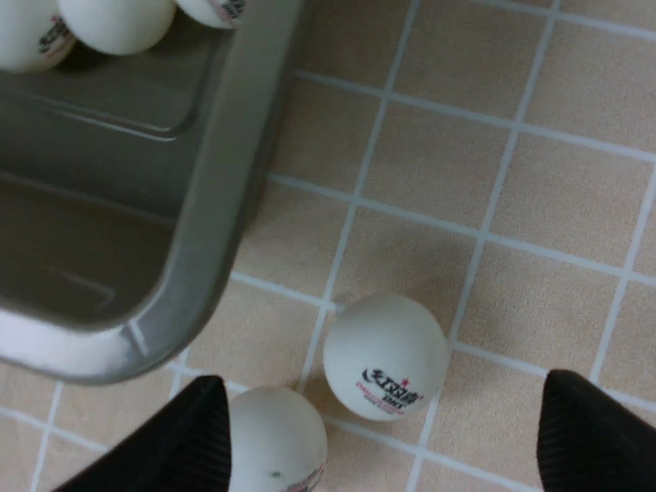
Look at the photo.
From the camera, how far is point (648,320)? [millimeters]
201 millimeters
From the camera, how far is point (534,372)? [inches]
8.2 inches
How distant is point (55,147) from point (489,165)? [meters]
0.171 meters
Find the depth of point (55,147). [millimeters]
257 millimeters
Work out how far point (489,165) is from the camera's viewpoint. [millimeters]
217 millimeters
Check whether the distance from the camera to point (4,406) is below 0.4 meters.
Yes
